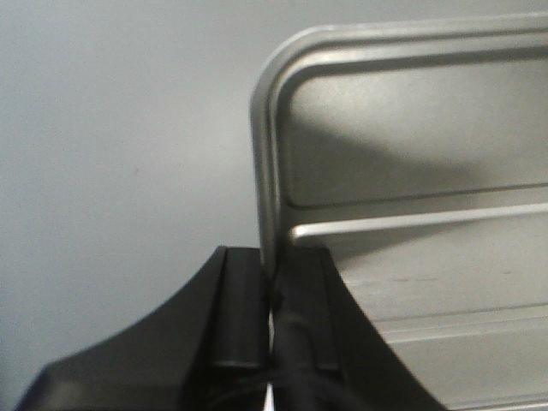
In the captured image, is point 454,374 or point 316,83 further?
point 454,374

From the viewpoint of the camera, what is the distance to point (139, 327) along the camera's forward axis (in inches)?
3.05

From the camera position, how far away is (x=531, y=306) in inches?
5.69

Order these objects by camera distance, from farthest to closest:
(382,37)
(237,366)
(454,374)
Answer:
1. (454,374)
2. (382,37)
3. (237,366)

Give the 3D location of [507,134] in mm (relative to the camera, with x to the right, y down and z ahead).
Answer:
(68, -15, 119)

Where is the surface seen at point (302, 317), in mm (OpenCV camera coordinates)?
(8, 26, 83)

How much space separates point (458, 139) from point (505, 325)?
0.238 feet

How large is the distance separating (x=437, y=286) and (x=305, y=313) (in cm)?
6.4

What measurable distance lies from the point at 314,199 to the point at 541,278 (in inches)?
3.25

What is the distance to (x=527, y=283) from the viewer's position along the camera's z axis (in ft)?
0.456

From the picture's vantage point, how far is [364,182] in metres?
0.119

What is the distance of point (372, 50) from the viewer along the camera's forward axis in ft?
0.344

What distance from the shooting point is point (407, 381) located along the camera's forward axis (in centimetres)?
6.8

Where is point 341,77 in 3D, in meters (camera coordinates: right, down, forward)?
(0.020, -0.028, 0.108)

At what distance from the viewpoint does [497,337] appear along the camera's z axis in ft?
0.480

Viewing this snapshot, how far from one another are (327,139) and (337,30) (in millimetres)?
28

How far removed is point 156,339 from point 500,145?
0.103 metres

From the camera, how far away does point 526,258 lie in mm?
132

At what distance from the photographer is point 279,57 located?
0.105 metres

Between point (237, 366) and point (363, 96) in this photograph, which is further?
point (363, 96)

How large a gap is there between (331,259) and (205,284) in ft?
0.123

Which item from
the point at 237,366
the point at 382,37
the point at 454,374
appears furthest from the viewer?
the point at 454,374
